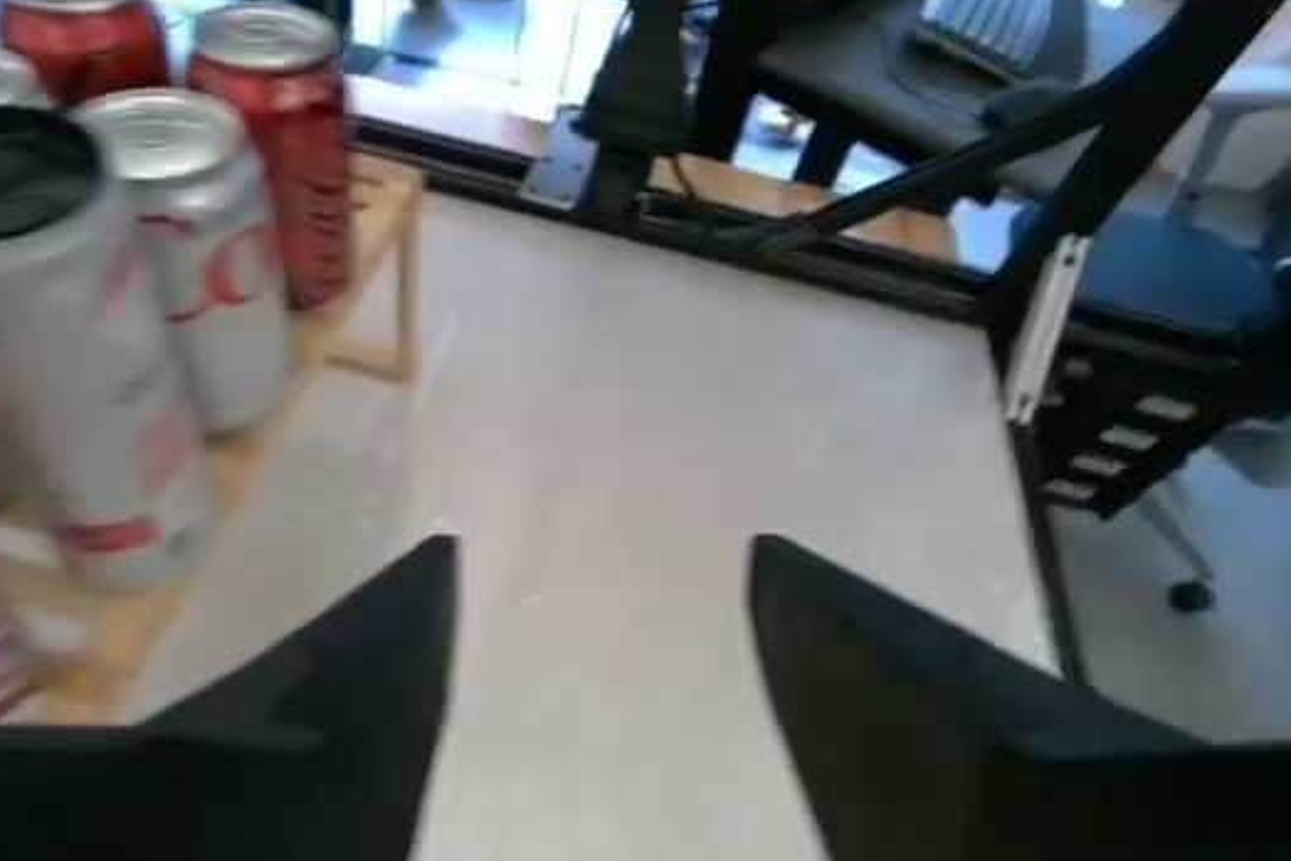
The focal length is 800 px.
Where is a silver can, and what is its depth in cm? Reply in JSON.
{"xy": [171, 136], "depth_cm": 25.4}
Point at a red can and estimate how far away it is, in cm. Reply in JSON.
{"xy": [80, 23], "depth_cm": 28.2}
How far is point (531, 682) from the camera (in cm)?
45.9
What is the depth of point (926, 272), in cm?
74.7
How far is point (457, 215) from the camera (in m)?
0.729
